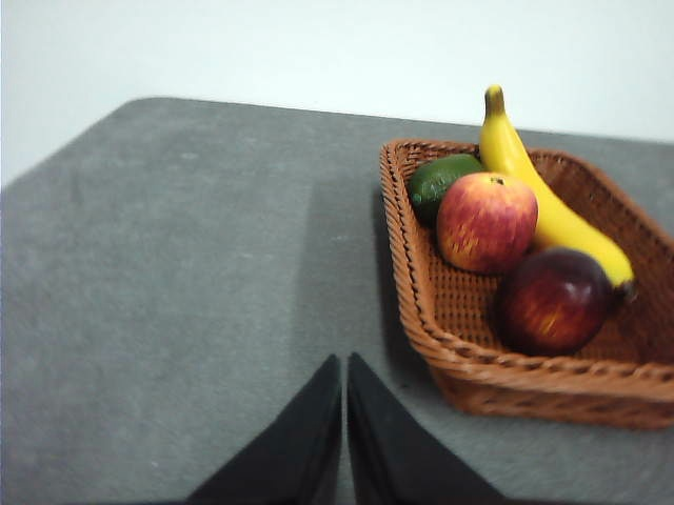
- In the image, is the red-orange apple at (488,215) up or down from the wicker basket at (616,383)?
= up
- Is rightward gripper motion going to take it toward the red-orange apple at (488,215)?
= yes
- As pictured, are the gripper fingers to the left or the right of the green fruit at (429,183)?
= left
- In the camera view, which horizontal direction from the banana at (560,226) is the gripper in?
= left
